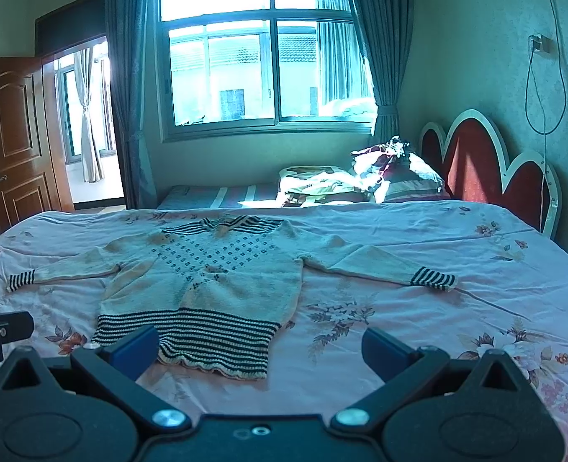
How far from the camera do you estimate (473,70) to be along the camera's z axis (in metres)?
1.47

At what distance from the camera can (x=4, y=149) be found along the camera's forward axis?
1633 millimetres

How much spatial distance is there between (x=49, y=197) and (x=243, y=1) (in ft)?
7.73

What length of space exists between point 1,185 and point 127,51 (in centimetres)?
140.4

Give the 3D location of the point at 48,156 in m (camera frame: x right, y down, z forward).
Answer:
(-2.102, -0.736, 2.172)

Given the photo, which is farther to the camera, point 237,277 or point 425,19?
point 425,19

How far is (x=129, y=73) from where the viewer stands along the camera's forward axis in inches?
74.46

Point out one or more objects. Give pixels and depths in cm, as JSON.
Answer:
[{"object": "pink floral bedspread", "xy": [479, 305], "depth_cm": 48.7}]

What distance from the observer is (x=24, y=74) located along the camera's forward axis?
1.68 meters

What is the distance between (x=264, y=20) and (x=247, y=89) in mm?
602

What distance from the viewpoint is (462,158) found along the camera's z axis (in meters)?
1.70

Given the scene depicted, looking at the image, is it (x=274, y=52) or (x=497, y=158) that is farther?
(x=274, y=52)

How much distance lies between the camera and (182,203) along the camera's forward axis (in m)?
2.00

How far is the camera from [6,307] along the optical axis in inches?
18.57

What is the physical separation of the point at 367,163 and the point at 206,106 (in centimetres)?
135.8

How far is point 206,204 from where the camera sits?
1.98 metres

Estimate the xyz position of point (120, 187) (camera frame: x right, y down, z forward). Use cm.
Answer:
(-201.0, -57.6, 347.5)
